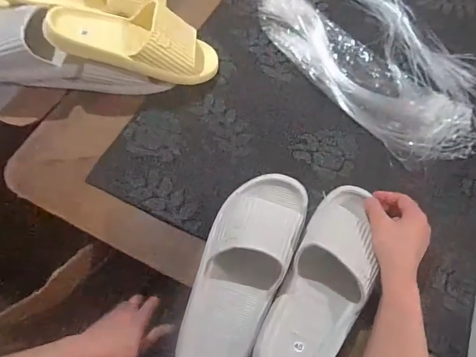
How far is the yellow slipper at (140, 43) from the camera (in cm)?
55.9
